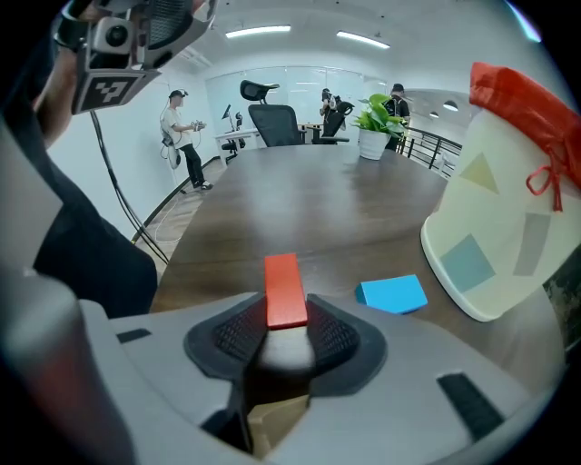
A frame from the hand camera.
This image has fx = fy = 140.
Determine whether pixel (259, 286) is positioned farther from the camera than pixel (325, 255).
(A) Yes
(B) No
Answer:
B
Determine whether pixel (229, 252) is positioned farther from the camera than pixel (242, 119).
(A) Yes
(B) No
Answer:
B
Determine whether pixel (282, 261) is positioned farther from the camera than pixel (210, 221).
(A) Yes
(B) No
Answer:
B
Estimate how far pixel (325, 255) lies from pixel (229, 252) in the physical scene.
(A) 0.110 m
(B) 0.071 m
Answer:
A
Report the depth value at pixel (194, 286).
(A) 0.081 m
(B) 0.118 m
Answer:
B
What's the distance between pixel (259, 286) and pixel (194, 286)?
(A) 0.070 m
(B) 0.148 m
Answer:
A
